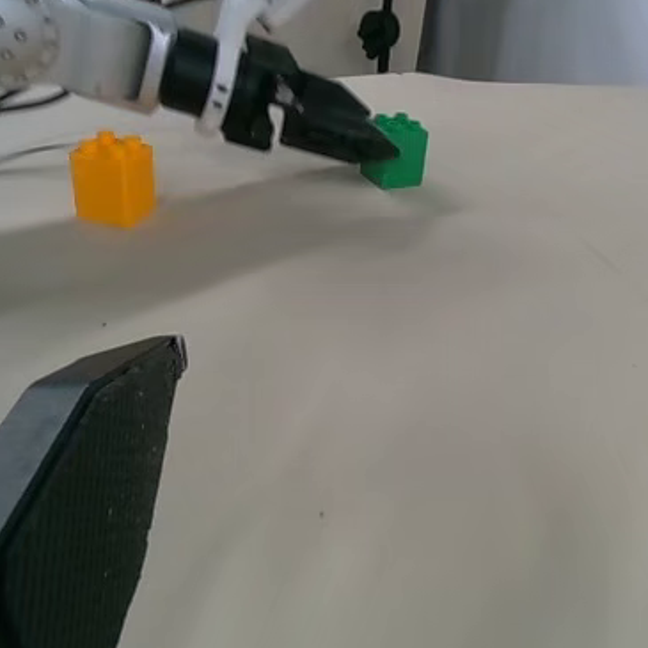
[request] How wide is the orange-yellow cube seen at x=114, y=178, for grasping purposes? Round it.
[reply] 4 cm
[request] Is the orange-yellow cube seen at x=114, y=178 nearer the camera than the green cube seen at x=405, y=160, or is it the reverse?
[reply] The orange-yellow cube
[request] How far apart, point to point, are the green cube seen at x=405, y=160 and the orange-yellow cube seen at x=114, y=178? Round it.
[reply] 18 cm
